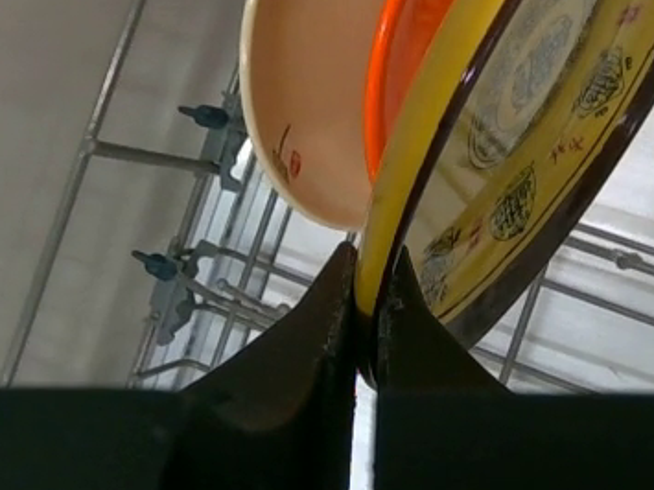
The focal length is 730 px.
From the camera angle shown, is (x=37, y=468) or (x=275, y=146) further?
(x=275, y=146)

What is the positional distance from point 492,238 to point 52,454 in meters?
0.172

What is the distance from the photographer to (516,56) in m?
0.157

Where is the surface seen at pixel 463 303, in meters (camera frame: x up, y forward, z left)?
(-0.016, 0.196, -0.037)

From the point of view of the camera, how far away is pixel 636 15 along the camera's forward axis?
0.590 ft

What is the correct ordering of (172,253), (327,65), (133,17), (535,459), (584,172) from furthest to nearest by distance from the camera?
1. (172,253)
2. (327,65)
3. (133,17)
4. (584,172)
5. (535,459)

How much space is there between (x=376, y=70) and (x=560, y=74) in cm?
5.6

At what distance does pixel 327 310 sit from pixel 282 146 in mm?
164

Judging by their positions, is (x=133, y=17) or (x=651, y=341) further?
(x=651, y=341)

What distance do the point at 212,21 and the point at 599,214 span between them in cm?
22.0

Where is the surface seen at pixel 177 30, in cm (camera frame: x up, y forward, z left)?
(10.9, 36.7, 7.5)

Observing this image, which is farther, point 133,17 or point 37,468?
point 133,17

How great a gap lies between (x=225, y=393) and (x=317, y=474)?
0.073 feet

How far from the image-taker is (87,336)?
39.5cm

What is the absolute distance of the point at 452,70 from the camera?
0.097 meters

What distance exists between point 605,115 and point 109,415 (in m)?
0.191

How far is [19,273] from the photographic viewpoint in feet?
1.019

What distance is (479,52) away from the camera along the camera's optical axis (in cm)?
9.5

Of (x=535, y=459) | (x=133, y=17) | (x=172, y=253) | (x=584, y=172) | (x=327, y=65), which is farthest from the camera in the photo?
(x=172, y=253)

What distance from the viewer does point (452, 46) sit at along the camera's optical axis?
0.097 metres

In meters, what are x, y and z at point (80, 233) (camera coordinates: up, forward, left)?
(0.007, 0.379, 0.123)

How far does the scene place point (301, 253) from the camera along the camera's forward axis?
36.7 centimetres

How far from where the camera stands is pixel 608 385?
1.078 ft
